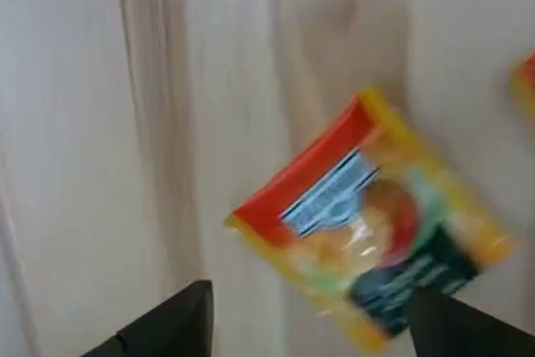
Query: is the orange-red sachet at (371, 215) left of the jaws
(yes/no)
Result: No
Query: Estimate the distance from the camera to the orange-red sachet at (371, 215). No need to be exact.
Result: 6 in
